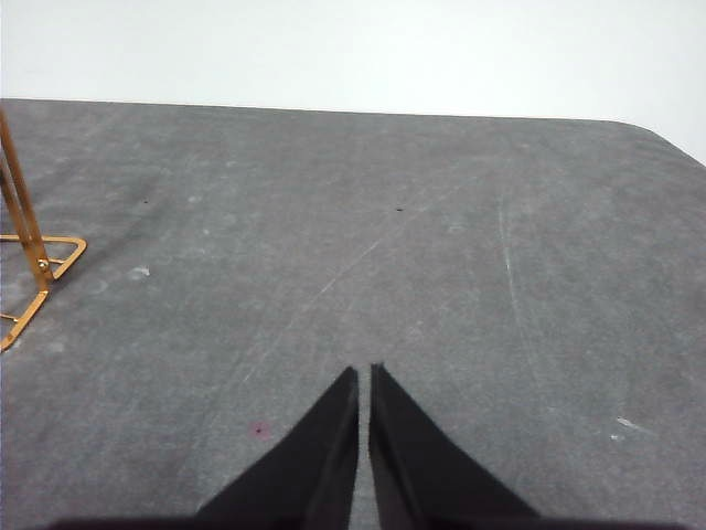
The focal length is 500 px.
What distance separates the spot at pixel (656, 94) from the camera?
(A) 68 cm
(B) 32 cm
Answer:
(A)
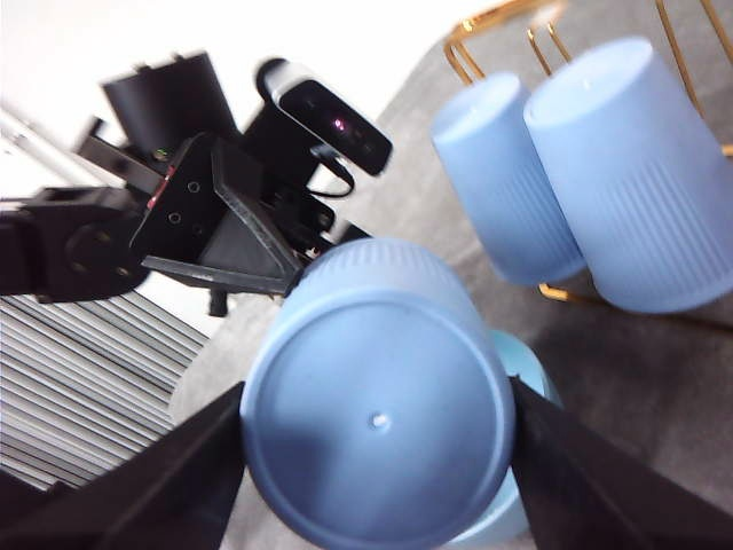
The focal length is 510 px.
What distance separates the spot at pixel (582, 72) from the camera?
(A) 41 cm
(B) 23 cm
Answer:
(B)
